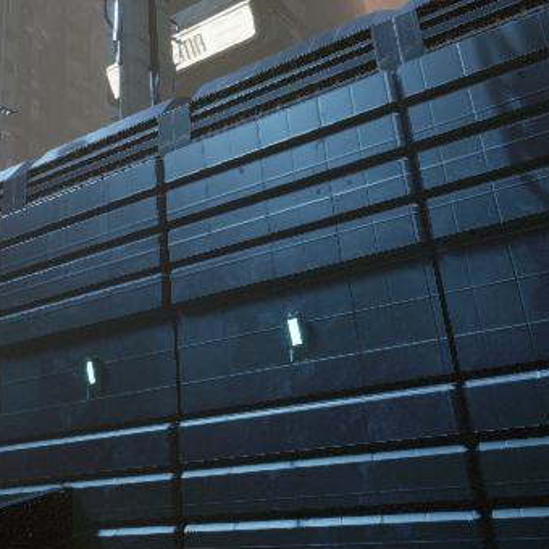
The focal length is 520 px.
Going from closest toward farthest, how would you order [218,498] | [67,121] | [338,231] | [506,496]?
[506,496] → [338,231] → [218,498] → [67,121]

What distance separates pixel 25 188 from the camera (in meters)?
16.0

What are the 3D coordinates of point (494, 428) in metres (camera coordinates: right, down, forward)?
(3.47, 2.39, 8.01)

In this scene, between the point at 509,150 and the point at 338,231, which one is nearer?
the point at 509,150

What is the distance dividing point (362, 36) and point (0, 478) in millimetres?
13355

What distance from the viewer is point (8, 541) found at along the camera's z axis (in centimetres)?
1169

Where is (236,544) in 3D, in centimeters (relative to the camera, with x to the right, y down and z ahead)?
(-58, 485, 1043)

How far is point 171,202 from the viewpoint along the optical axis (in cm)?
1225

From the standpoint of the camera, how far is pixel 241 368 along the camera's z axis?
1101cm

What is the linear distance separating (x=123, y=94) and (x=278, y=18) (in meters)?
12.5

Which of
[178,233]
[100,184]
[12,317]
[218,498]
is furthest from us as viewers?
[12,317]

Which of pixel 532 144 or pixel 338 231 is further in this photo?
pixel 338 231

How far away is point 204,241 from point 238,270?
1.15m

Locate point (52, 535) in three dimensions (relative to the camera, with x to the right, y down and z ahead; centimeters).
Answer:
(-440, 522, 1234)

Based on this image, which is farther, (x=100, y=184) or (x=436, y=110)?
(x=100, y=184)

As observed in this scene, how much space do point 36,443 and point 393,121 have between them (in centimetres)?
1114

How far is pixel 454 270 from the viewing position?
8.73 metres

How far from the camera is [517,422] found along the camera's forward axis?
783cm

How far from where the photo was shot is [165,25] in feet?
64.7

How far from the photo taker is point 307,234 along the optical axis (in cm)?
1020

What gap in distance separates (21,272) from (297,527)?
32.2 ft

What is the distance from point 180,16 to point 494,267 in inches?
1091

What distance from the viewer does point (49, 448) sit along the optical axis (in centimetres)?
1346
